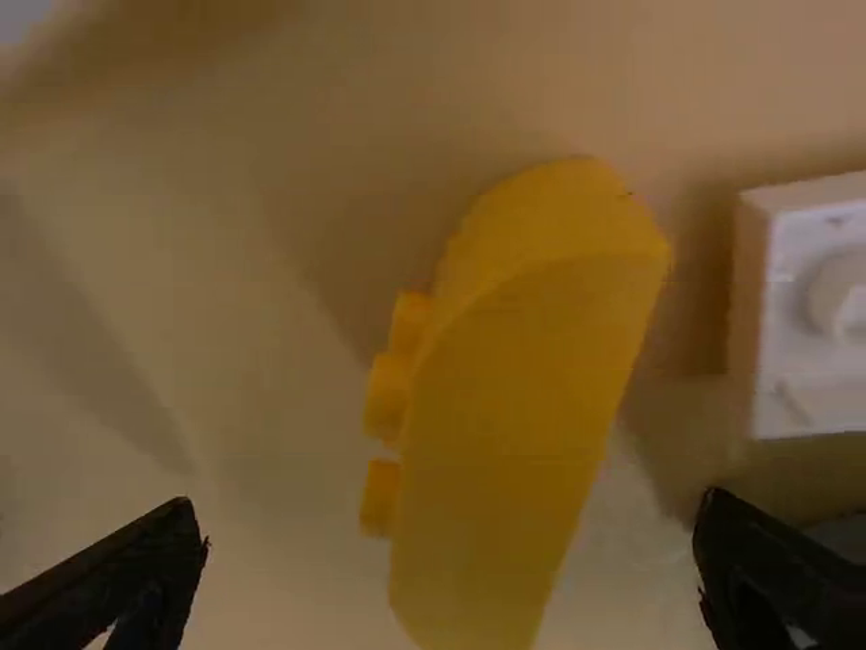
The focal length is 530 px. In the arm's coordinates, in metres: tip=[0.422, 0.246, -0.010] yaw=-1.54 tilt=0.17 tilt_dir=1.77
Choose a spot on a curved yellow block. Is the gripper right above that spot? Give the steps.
Curved yellow block: at (521, 419)
Where the gripper would land: (447, 522)
Gap right in the image ≈ 0.012 m
Gap up in the image ≈ 0.043 m
Image right, in the arm's axes = (cos(yaw), sin(yaw)) = (cos(-1.54), sin(-1.54)) = (0.031, -1.000)
Image up, in the arm's axes = (-sin(yaw), cos(yaw)) = (1.000, 0.031)
Move = gap right × image right + gap up × image up = 0.012 × (0.031, -1.000) + 0.043 × (1.000, 0.031) = (0.043, -0.011) m
Goal = tip + move = (0.422, 0.246) + (0.043, -0.011) = (0.465, 0.235) m
Distance to move = √(0.043² + (-0.011)²) = 0.044 m
Lined up (within 0.02 m)? 0.044 ≥ 0.02, so no
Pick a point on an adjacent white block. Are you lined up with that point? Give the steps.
Adjacent white block: at (812, 317)
Where the gripper would land: (447, 522)
Gap right in the image ≈ 0.046 m
Gap up in the image ≈ 0.046 m
Image right, in the arm's axes = (cos(yaw), sin(yaw)) = (cos(-1.54), sin(-1.54)) = (0.031, -1.000)
Image up, in the arm's axes = (-sin(yaw), cos(yaw)) = (1.000, 0.031)
Move = gap right × image right + gap up × image up = 0.046 × (0.031, -1.000) + 0.046 × (1.000, 0.031) = (0.047, -0.045) m
Goal = tip + move = (0.422, 0.246) + (0.047, -0.045) = (0.469, 0.201) m
Distance to move = √(0.047² + (-0.045)²) = 0.065 m
Lined up (within 0.02 m)? 0.065 ≥ 0.02, so no
